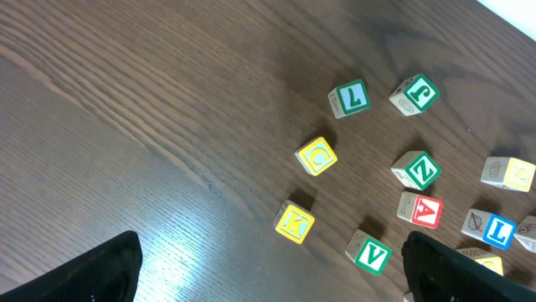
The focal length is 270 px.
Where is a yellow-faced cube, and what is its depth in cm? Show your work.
Position in the image: (315, 154)
Edge pixels: (303, 166), (329, 147)
Size in the image = sqrt((329 - 303)^2 + (166 - 147)^2) = 32 px
True size: about 3.3 cm
Depth = focal length * true size / size in the image = 270 * 3.3 / 32 = 27.8 cm
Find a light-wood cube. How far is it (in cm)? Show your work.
Position in the image: (507, 172)
Edge pixels: (503, 188), (512, 158)
Size in the image = sqrt((512 - 503)^2 + (188 - 158)^2) = 31 px
True size: about 3.2 cm
Depth = focal length * true size / size in the image = 270 * 3.2 / 31 = 27.9 cm
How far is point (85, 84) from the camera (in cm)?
28.9
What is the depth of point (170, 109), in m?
0.293
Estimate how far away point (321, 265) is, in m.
0.300
